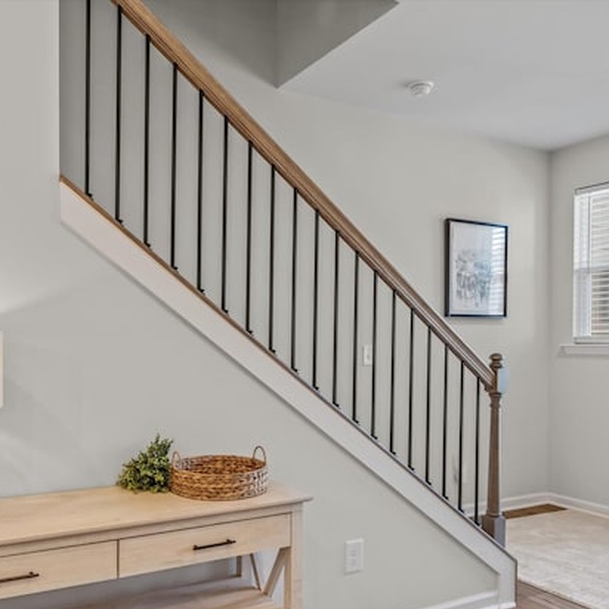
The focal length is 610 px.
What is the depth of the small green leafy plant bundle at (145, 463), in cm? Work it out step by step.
Edges: (158, 433), (158, 492)
Real span ≈ 19.0 cm
Apparent span = 492 − 433 = 59 px
Depth = focal length × real span / apparent span = 610 × 19.0 / 59 = 196.4 cm
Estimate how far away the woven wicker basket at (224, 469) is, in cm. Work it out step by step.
Edges: (169, 479), (268, 470)
Real span ≈ 30.9 cm
Apparent span = √((268 − 169)² + (479 − 470)²) = 99 px
Depth = focal length × real span / apparent span = 610 × 30.9 / 99 = 190.4 cm
